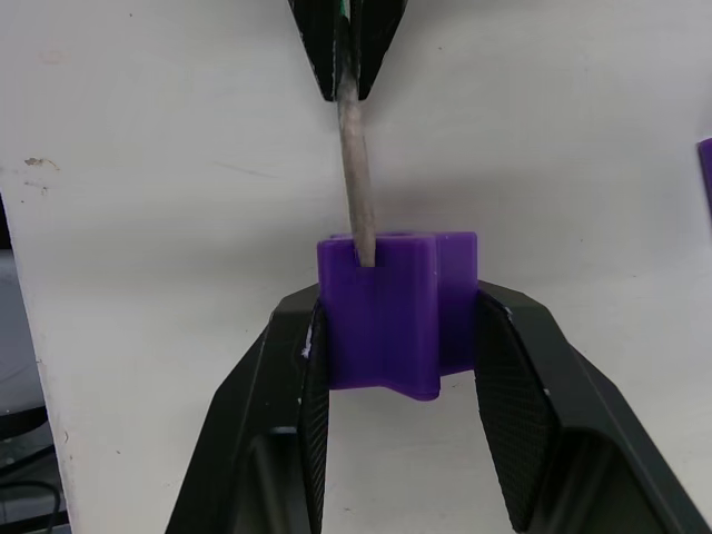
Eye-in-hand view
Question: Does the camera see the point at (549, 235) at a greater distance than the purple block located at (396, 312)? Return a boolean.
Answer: True

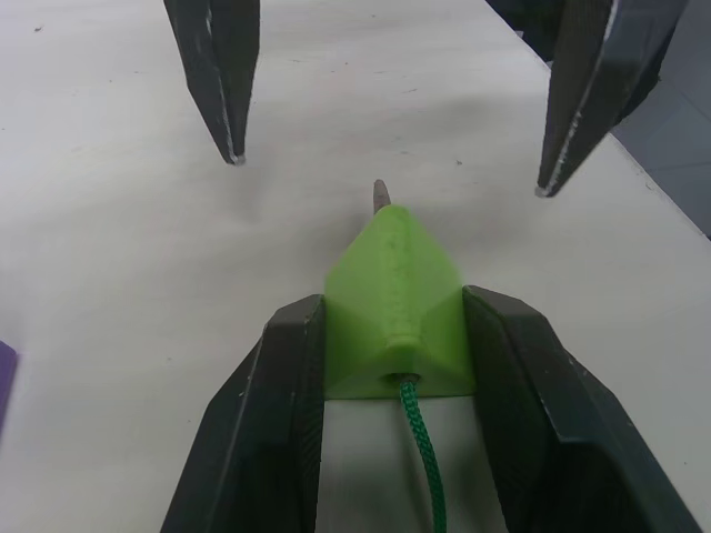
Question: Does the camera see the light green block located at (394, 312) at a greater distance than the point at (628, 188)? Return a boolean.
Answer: False

